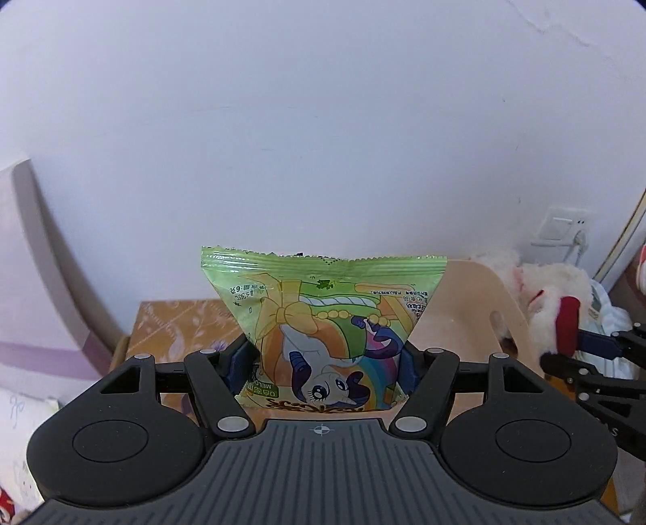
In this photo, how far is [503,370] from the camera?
8.0 centimetres

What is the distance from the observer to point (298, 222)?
367 mm

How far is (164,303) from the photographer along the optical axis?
15.83 inches

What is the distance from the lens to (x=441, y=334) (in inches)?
16.13

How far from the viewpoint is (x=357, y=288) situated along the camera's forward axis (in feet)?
0.356

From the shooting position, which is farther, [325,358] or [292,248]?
[292,248]

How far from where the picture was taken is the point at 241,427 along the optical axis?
60mm

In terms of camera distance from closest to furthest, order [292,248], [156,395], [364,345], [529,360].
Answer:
[156,395], [364,345], [529,360], [292,248]

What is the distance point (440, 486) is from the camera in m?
0.041

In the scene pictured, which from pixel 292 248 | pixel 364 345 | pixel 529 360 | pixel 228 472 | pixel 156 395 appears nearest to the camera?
pixel 228 472

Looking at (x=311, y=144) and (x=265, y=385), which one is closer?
(x=265, y=385)

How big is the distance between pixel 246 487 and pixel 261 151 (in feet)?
1.035

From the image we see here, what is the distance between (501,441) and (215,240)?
1.241 ft

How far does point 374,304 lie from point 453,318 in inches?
13.00

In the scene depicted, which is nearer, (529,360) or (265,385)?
(265,385)

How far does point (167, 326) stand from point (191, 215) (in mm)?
161

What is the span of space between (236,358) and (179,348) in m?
0.310

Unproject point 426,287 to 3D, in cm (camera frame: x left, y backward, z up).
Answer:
(-3.9, -10.8, -0.7)

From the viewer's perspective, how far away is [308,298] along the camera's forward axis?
0.108 meters

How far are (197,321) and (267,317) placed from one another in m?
0.325

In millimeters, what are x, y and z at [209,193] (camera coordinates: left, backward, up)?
(133, -332, 91)

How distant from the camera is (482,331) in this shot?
375 mm

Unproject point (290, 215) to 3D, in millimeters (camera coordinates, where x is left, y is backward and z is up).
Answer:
(37, -360, 65)
